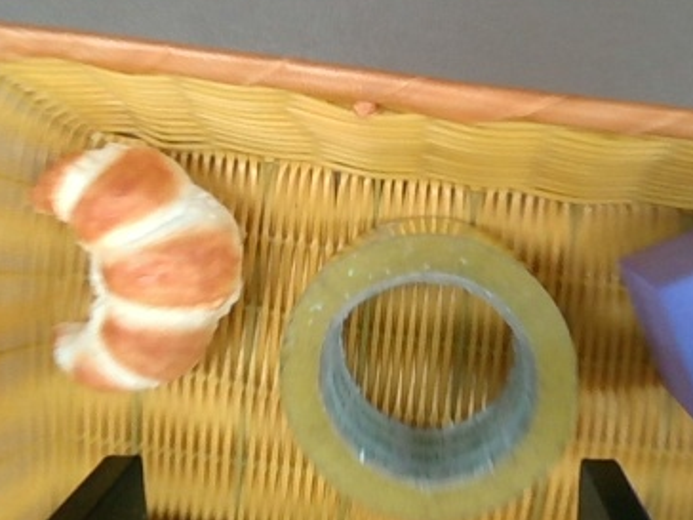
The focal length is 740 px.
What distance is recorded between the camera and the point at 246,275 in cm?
32.8

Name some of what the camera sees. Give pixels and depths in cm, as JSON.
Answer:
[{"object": "tape", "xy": [431, 372], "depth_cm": 32.8}]

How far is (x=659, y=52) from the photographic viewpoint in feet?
0.968

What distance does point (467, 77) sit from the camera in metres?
0.307

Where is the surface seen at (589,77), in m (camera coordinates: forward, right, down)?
(0.301, 0.102, -0.077)

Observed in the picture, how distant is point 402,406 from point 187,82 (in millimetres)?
166

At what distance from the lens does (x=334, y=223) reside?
0.322 metres

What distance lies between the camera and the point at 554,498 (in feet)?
1.077

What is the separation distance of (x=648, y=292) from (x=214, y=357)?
0.186 metres

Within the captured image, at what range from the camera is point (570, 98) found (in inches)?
9.63

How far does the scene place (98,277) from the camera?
0.293 meters

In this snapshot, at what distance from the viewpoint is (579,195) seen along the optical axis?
0.985ft

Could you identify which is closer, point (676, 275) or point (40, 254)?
point (676, 275)

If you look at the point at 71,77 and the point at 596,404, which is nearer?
the point at 71,77

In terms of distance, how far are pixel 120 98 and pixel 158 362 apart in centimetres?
10.4

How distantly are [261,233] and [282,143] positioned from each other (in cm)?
4.3

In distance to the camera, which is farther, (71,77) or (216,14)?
(216,14)

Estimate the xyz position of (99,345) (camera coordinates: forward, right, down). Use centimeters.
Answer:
(29.9, -9.6, 3.3)
